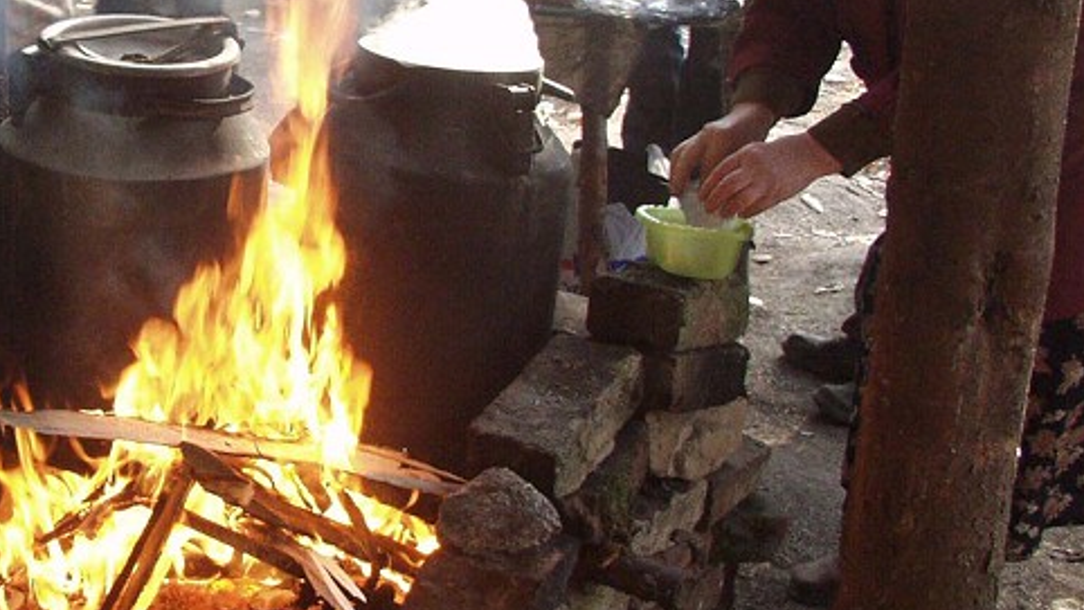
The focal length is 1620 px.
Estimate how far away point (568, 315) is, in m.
4.379
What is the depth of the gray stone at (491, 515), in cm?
317.6
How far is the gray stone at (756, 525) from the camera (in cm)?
451.6
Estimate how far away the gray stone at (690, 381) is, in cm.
389.3
